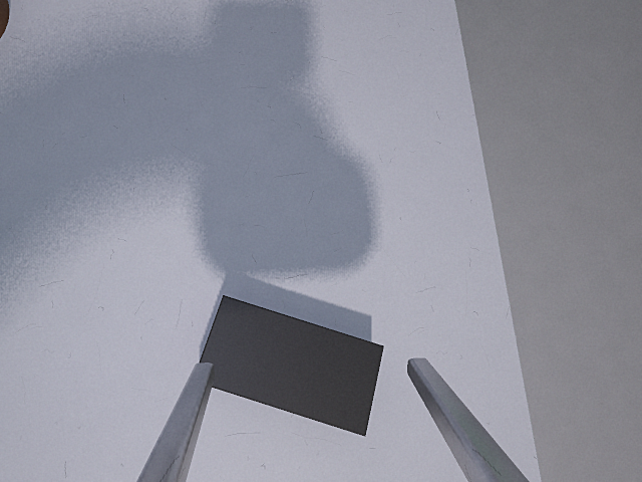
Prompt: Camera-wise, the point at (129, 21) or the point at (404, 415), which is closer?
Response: The point at (404, 415).

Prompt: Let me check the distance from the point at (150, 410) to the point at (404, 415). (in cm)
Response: Approx. 13.3 cm.

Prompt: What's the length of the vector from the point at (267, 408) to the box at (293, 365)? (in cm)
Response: Approx. 3.3 cm.

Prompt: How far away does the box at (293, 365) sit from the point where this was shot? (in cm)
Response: Approx. 17.9 cm.

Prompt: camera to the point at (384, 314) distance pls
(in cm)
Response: Approx. 21.7 cm.

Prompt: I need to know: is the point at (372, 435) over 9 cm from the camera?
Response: Yes.

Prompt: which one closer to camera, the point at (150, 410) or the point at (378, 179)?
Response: The point at (150, 410).

